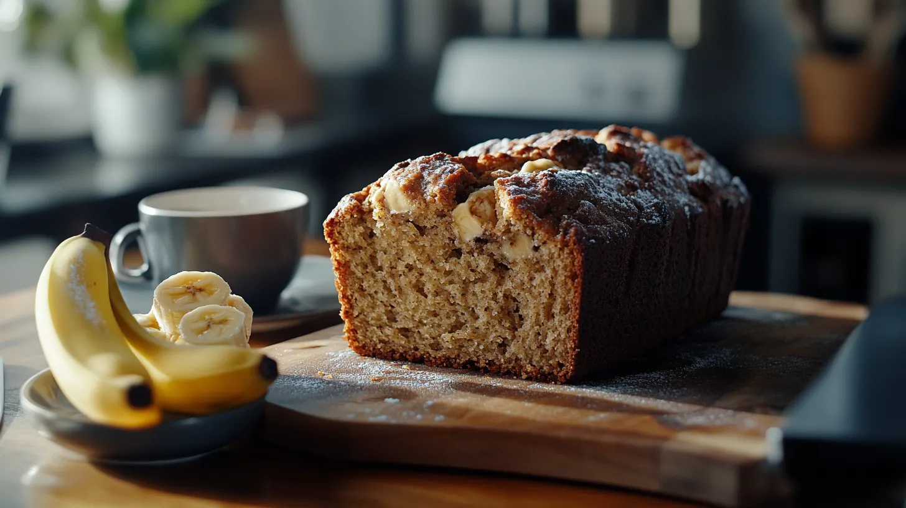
1. I'd like to know the width of the banana bread loaf at (x=538, y=252).
12.9 centimetres
2. How far is the banana bunch at (x=129, y=348) to the dark ceramic plate at (x=131, y=442)?
4.3 centimetres
3. Tell me the actual length of the gray coffee cup at (x=219, y=238).
10.9 centimetres
4. Find the distance between the banana bunch at (x=129, y=348) and the camera.
67.5 centimetres
5. Which is the closer of the two, the dark ceramic plate at (x=131, y=442) or the white saucer at (x=292, y=299)?
The dark ceramic plate
